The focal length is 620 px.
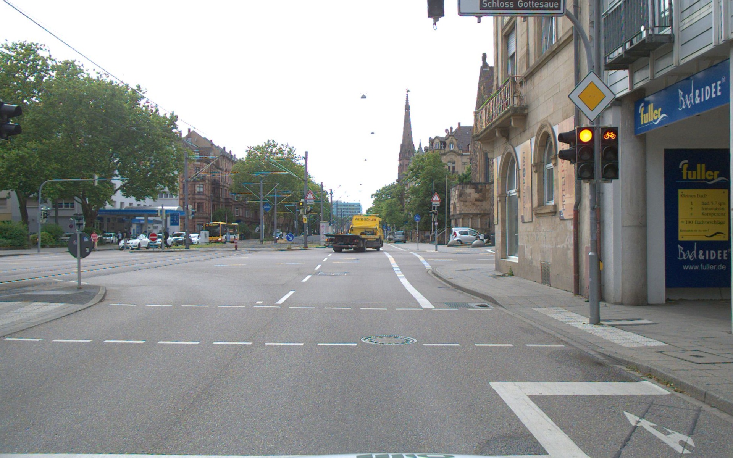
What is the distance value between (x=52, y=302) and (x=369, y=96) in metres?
27.4

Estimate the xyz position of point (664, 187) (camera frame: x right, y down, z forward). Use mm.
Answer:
(5832, -716, 12296)

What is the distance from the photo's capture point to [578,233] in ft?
44.4

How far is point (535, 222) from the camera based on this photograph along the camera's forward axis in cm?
1706

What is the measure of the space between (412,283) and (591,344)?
11338 mm

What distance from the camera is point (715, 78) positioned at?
942 cm

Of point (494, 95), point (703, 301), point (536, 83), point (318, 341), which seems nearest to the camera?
point (318, 341)

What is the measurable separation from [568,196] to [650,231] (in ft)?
7.69

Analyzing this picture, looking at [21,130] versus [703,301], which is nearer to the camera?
[21,130]

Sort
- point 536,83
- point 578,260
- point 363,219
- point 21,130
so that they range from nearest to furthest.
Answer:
point 21,130
point 578,260
point 536,83
point 363,219

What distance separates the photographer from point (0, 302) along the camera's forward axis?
11905mm

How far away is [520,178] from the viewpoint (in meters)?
18.6

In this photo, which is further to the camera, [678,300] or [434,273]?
[434,273]

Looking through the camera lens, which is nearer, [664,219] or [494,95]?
[664,219]

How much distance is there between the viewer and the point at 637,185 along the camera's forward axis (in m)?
12.1

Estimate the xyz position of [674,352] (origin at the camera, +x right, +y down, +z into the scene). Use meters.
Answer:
(3.60, 1.44, 7.35)

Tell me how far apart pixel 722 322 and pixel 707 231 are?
3.20 metres

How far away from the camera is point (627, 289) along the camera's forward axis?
12165 millimetres

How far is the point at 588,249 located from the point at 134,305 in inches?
367

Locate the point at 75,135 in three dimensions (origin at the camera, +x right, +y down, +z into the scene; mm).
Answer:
(-36274, -10476, 75266)

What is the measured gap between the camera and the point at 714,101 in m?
9.44

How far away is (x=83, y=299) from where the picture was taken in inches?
483

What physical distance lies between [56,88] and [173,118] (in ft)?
47.5
